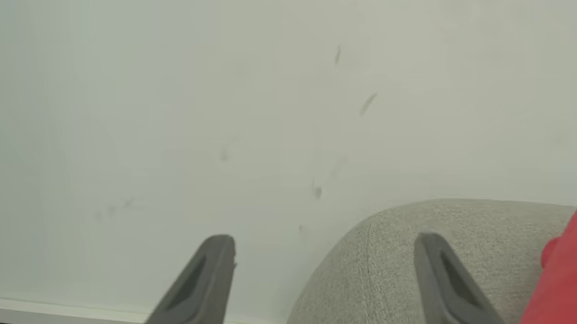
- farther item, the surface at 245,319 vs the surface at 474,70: The surface at 245,319.
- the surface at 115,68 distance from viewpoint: 41.0 centimetres.
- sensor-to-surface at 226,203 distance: 44.6 centimetres.
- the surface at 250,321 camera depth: 49.3 centimetres.
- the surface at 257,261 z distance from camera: 46.6 centimetres.
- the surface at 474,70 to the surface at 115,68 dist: 30.0 centimetres.
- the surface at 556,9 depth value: 35.6 centimetres.
